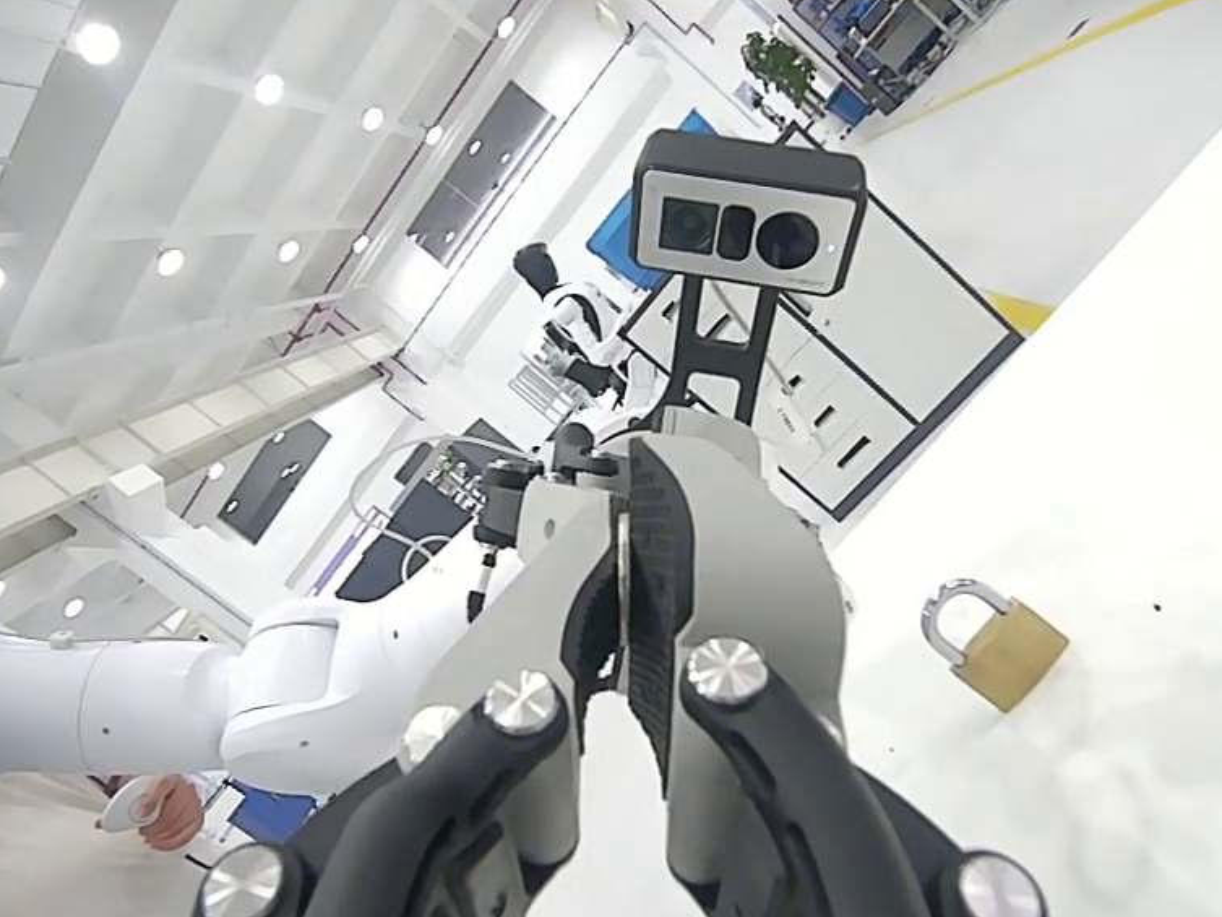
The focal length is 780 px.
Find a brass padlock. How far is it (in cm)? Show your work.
Position in the image: (1005, 662)
Edge pixels: (956, 676), (1017, 600)
Size in the image = sqrt((1017 - 956)^2 + (676 - 600)^2) = 97 px
Actual size: about 4.3 cm
Distance = focal length * actual size / size in the image = 780 * 4.3 / 97 = 34.6 cm
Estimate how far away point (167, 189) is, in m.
4.458
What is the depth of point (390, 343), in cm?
659.2
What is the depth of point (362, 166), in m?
5.902
